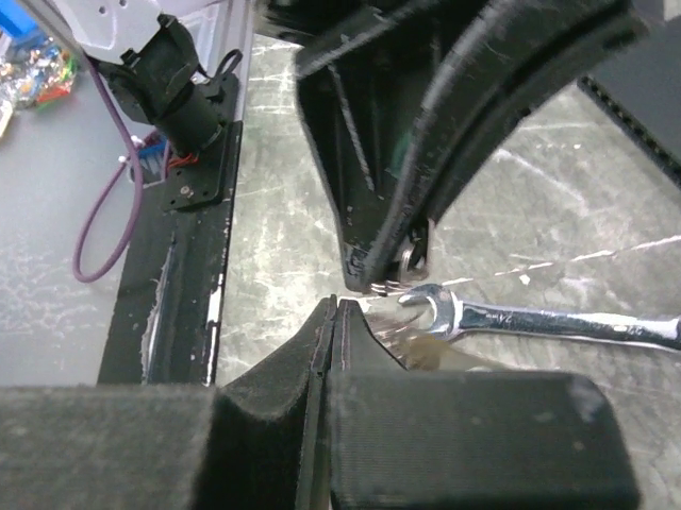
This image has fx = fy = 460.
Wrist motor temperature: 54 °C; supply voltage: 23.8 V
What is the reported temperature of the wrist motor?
The wrist motor temperature is reported as 54 °C.
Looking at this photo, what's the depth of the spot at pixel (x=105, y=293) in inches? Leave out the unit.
18.6
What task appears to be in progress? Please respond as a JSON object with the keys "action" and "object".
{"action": "reaching to grasp", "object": "wrench"}
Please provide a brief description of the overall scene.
A dark gripper is positioned over a worn, scuffed grey surface on which a shiny metal wrench lies. On the left, a black mechanical assembly with a looping purple cable stands on a long dark strip. Some small, colourful items are visible in the upper left corner.
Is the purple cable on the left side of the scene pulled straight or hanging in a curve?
Hanging in a curve
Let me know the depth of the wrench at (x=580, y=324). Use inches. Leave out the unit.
11.8
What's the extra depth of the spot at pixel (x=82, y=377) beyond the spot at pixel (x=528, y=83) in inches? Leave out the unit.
12.1
